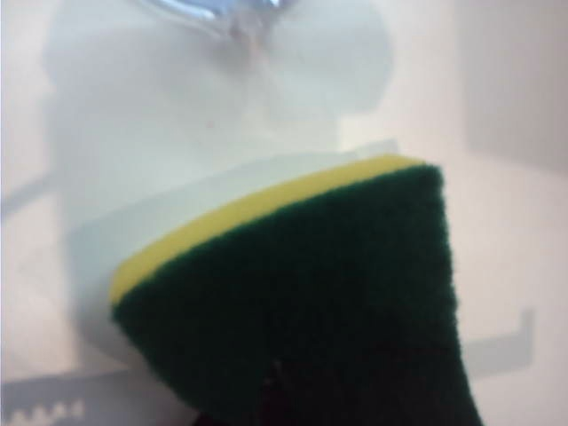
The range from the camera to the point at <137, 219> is 9.6 centimetres.
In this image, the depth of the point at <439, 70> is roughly 11.6 centimetres.
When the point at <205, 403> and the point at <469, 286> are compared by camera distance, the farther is the point at <469, 286>.
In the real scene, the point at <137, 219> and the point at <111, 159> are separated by 1.5 centimetres, point to point.
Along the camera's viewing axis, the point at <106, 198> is 9.4 centimetres out.
